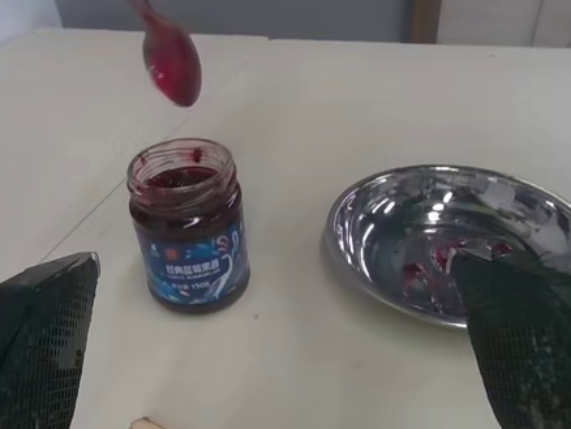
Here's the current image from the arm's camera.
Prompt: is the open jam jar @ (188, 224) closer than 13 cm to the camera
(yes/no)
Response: No.

